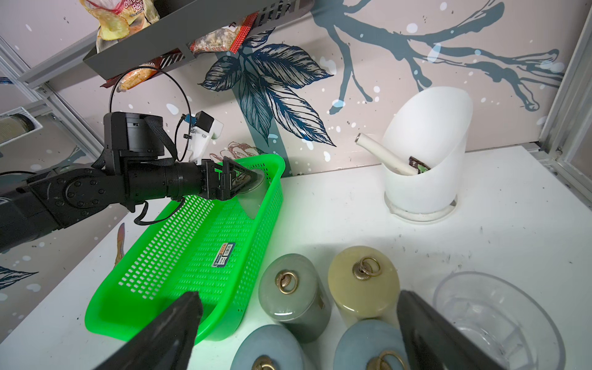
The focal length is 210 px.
Query: How far forward of the tool tip is the small sticker at 223,256, along the tool axis (centimeters)?
Result: 26.4
Query: Operator question: is the green basket at 165,267 on the right of the gripper? Yes or no?
Result: No
Query: Tell me whether the jaws would still fall short of the green basket at 165,267 once pushed 31 cm along their axis. Yes or no?
Result: No
Query: What side-to-side motion aligns the claw with the small sticker at 223,256 (centimeters)?
Result: left 15.9
